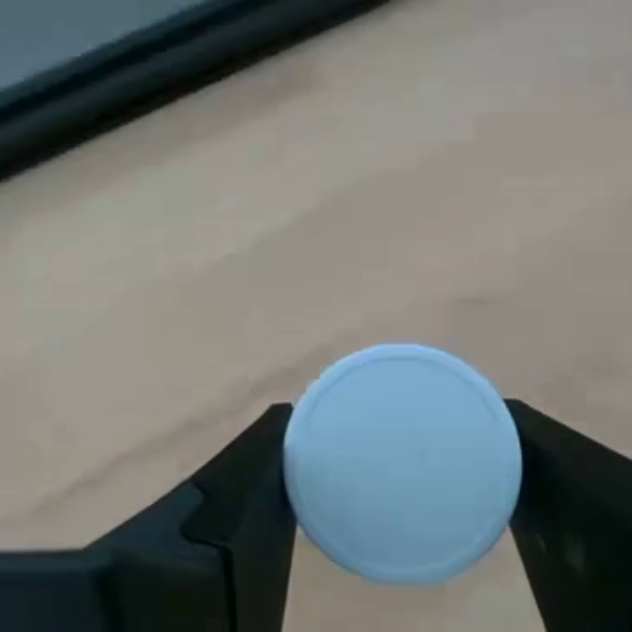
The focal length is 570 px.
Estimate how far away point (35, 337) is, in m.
0.20
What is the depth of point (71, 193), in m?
0.21
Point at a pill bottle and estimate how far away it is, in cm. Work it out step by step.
Pixel: (404, 460)
Edge pixels: (402, 344), (402, 583)
Size in pixels = 583 - 344 = 239 px
Real size ≈ 3.5 cm
Distance = focal length * real size / size in pixels = 570 * 3.5 / 239 = 8.3 cm
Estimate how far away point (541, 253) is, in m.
0.21
